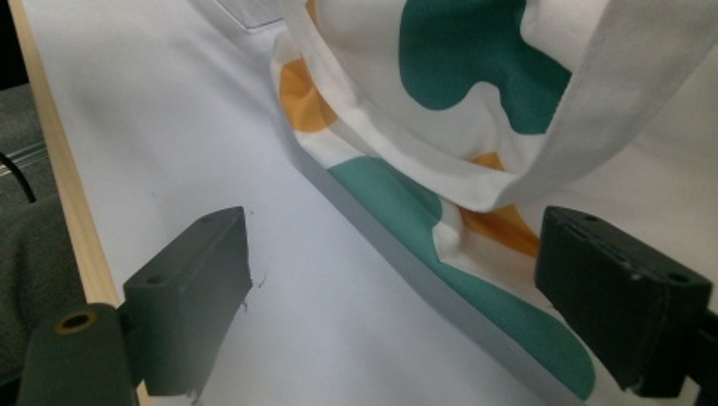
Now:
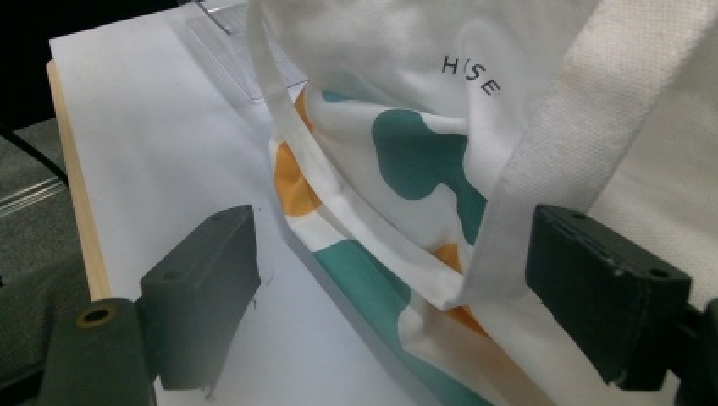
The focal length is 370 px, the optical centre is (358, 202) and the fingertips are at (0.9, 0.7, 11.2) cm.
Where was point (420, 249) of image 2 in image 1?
[454, 159]
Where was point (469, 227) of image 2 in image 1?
[525, 116]
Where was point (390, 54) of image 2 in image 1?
out of view
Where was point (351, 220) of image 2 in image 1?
[370, 134]
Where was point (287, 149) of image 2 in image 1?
[292, 66]
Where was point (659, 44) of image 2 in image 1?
out of view
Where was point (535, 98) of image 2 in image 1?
out of view
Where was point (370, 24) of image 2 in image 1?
out of view
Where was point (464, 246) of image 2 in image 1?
[513, 143]
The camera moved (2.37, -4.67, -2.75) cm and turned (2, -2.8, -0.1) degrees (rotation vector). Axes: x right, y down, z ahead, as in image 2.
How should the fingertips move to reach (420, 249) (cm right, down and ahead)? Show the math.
Same point in image 1: (454, 159)
Lens distortion: small
Without the rotation = (454, 159) rotated by (-2, 2.8, 0.1) degrees = (473, 172)
Disparity in y = 172 - 249 = -77 px
Pixels from centre = 172 - 202 = -30 px
Depth = (focal length × move down - pixels from centre × move ahead) / disparity = (370 × (-4.67) - (-30) × (-2.75)) / (-77) = (-1727.9 - 82.5) / (-77) = -1810.4 / (-77) = 23.5 cm
Right of the camera = (x - centre x) × depth / focal length = (420 - 358) × 23.5 / 370 = 3.9 cm
Down from the camera = (y - centre y) × depth / focal length = (249 - 202) × 23.5 / 370 = 3.0 cm
From the fingertips = (right, down, depth) - fingertips = (3.9, 3.0, 23.5) - (0.9, 0.7, 11.2) = (3.0, 2.3, 12.3) cm
Is that point where the fingertips would close? no
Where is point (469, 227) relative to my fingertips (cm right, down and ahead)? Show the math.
Same point in image 1: (525, 116)
Lens distortion: small
Without the rotation = (525, 116) rotated by (-2, 2.8, 0.1) degrees = (546, 128)
Disparity in y = 128 - 227 = -99 px
Pixels from centre = 128 - 202 = -74 px
Depth = (focal length × move down - pixels from centre × move ahead) / disparity = (370 × (-4.67) - (-74) × (-2.75)) / (-99) = (-1727.9 - 203.5) / (-99) = -1931.4 / (-99) = 19.5 cm
Right of the camera = (x - centre x) × depth / focal length = (469 - 358) × 19.5 / 370 = 5.8 cm
Down from the camera = (y - centre y) × depth / focal length = (227 - 202) × 19.5 / 370 = 1.3 cm
From the fingertips = (right, down, depth) - fingertips = (5.8, 1.3, 19.5) - (0.9, 0.7, 11.2) = (4.9, 0.6, 8.3) cm
Is that point where the fingertips would close? no
